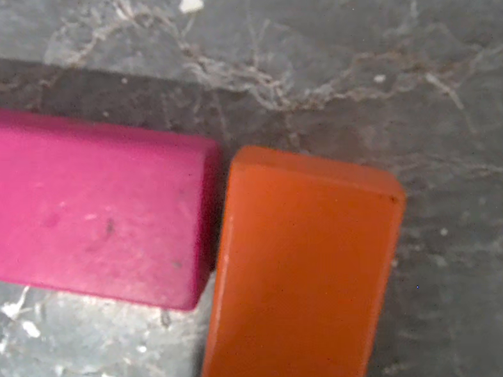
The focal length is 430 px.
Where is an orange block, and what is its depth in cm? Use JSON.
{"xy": [311, 212], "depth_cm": 7.1}
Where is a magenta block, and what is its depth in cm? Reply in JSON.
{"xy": [25, 199], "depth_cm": 7.8}
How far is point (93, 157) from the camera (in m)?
0.075
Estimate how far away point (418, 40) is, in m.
0.081
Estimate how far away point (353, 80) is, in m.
0.083
